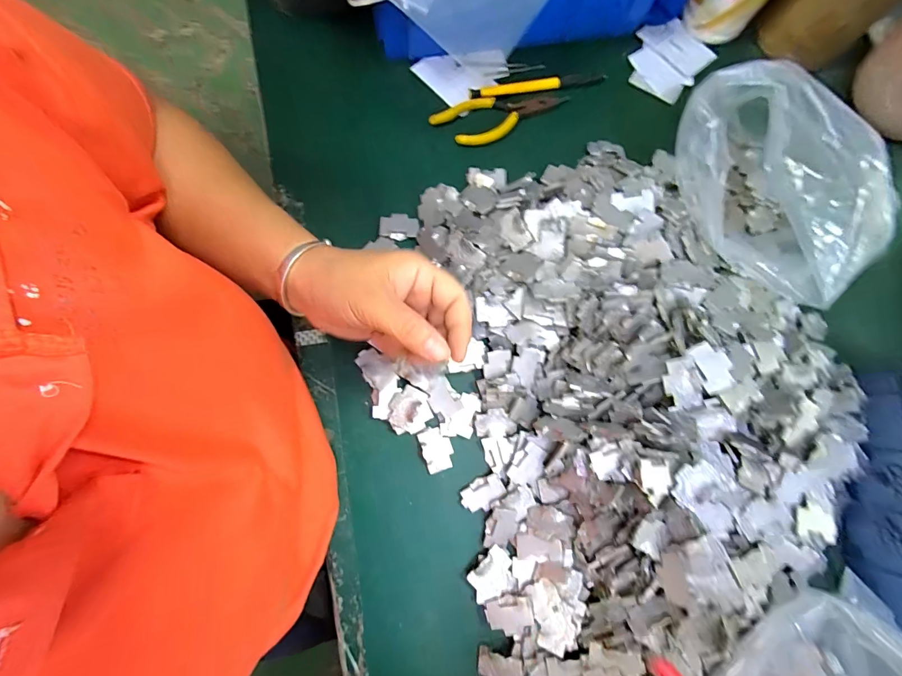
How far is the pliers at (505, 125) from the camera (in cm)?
38.4
